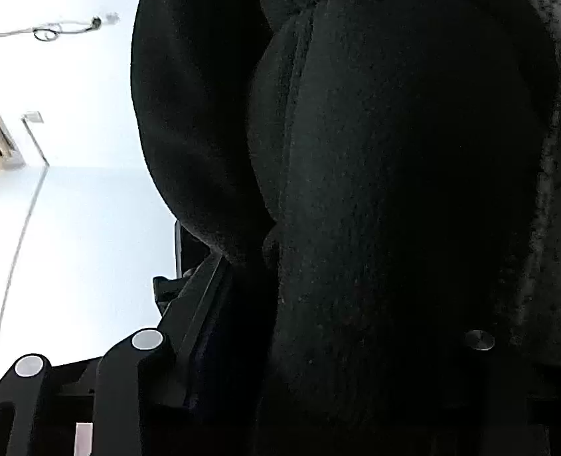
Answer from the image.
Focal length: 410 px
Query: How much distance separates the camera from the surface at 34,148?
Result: 1.96 meters
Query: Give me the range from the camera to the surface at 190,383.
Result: 0.08 meters
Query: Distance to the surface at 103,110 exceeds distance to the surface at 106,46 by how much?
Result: 0.31 meters
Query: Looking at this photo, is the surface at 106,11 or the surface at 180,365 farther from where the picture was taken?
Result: the surface at 106,11
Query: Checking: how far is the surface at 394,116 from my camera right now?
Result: 0.07 meters
